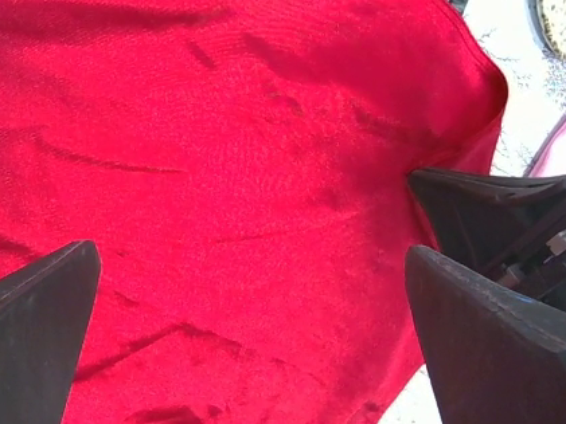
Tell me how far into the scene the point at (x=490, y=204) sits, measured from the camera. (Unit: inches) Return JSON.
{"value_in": 10.9}
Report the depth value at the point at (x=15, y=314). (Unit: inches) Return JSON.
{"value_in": 3.9}
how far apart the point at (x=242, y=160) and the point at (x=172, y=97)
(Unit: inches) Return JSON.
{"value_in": 2.1}
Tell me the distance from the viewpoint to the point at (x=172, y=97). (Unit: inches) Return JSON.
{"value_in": 10.4}
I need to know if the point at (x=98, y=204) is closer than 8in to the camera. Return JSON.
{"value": false}
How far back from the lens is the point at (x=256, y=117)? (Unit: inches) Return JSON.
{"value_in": 11.3}
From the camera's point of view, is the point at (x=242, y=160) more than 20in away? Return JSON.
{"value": false}
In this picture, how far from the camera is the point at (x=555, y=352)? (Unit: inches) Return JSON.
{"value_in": 3.1}
